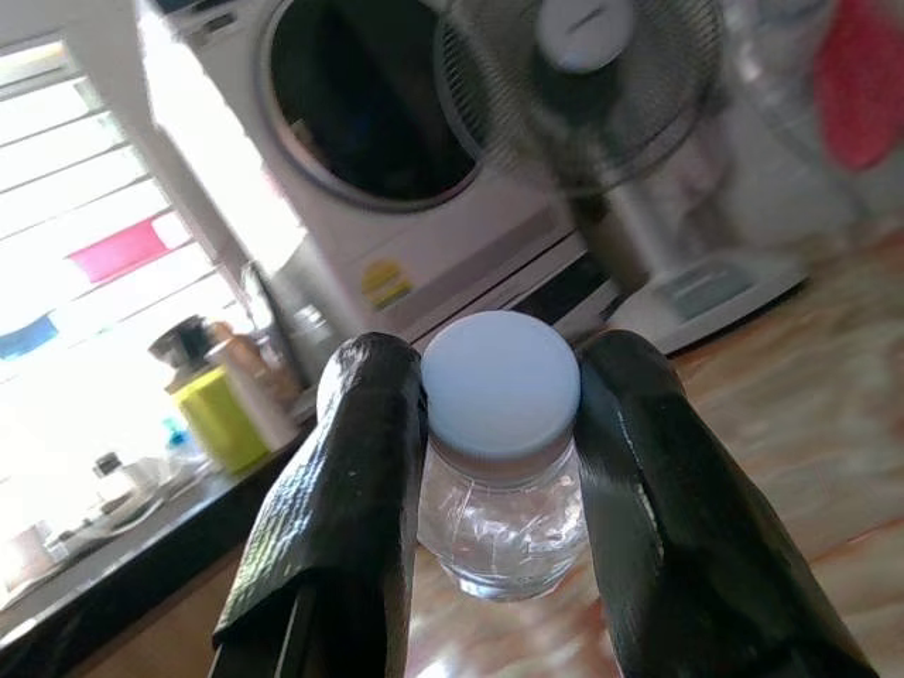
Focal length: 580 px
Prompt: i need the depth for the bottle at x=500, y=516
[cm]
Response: 11.3 centimetres

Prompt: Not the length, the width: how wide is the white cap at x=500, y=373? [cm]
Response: 2.5 centimetres

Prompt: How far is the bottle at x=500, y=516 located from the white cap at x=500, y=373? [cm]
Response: 3.3 centimetres

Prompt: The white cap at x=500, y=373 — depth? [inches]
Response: 3.8 inches

